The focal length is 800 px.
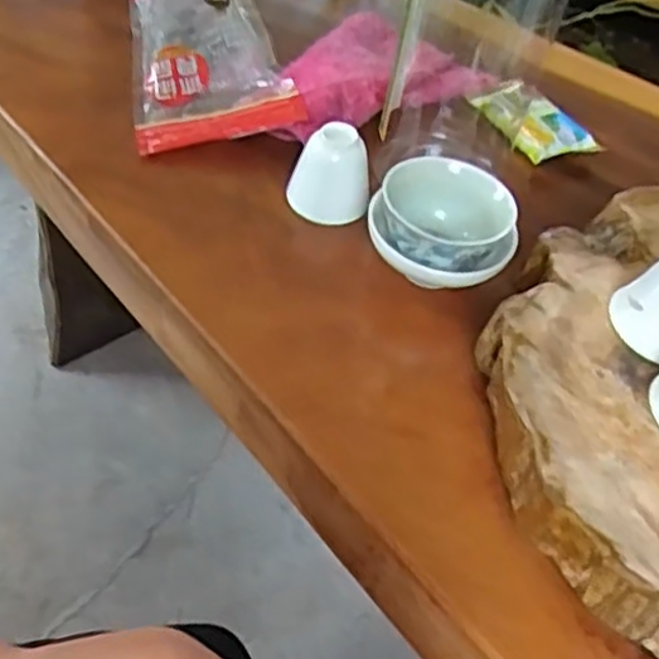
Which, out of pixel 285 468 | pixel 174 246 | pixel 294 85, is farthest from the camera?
pixel 294 85

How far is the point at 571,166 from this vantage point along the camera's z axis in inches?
23.38

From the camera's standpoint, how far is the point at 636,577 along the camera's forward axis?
0.337 metres

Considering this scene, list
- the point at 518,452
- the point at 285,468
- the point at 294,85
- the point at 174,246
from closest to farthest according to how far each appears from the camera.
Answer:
the point at 518,452, the point at 285,468, the point at 174,246, the point at 294,85

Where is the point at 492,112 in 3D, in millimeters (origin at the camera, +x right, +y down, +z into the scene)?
(116, -157, 580)

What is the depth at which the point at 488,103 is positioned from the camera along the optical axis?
58.9cm

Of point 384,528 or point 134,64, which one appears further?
point 134,64

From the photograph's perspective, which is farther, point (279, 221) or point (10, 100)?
point (10, 100)

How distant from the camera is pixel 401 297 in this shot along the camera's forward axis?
48.4 cm

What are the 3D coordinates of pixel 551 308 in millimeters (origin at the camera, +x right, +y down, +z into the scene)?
(111, -12, 419)

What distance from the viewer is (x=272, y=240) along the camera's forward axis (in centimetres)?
49.6

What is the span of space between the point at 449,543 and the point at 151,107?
0.367 meters

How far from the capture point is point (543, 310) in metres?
0.416

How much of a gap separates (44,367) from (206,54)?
30.72 inches

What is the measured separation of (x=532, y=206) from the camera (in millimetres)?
591

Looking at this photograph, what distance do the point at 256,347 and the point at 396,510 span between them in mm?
116

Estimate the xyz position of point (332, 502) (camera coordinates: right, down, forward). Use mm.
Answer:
(0, 83, 399)

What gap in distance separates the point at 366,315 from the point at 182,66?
9.85 inches

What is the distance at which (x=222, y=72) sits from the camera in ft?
1.972

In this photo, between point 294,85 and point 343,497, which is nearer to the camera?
point 343,497

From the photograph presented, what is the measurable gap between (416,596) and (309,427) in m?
0.095

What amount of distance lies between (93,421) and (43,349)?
162 mm

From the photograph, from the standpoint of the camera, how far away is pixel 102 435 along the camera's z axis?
46.33 inches
